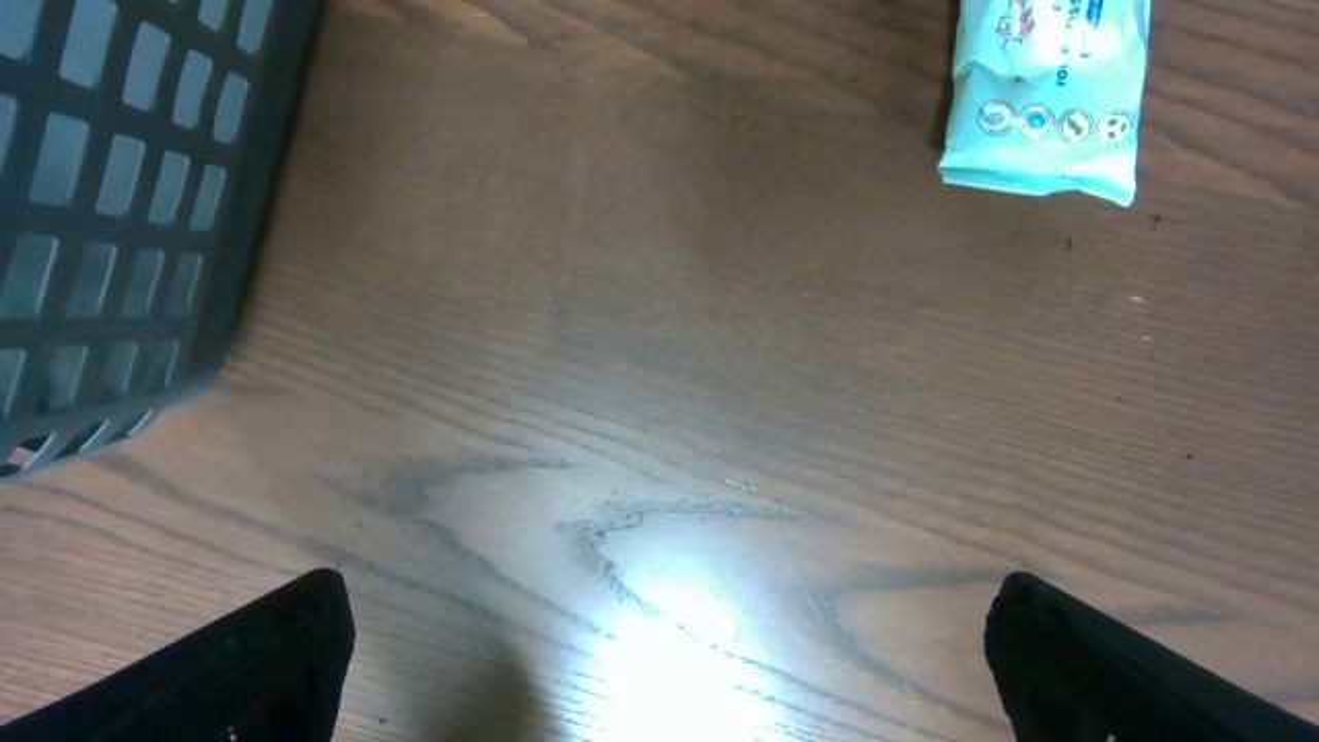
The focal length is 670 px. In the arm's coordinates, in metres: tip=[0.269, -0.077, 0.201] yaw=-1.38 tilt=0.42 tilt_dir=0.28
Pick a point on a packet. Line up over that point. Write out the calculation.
Packet: pixel (1052, 58)
Going straight down, the gripper lands at: (678, 428)
Error right in the picture ≈ 0.144 m
Error up in the picture ≈ 0.150 m
Picture right, in the arm's axes = (cos(yaw), sin(yaw)) = (cos(-1.38), sin(-1.38)) = (0.190, -0.982)
Picture up, in the arm's axes = (-sin(yaw), cos(yaw)) = (0.982, 0.190)
Move = error right * picture right + error up * picture up = 0.144 * (0.190, -0.982) + 0.150 * (0.982, 0.190) = (0.175, -0.113) m
Goal = tip + move = (0.269, -0.077) + (0.175, -0.113) = (0.444, -0.190) m
Length of the move = sqrt(0.175^2 + (-0.113)^2) = 0.208 m
Lined up to begin with (within 0.02 m)? 0.208 >= 0.02, so no
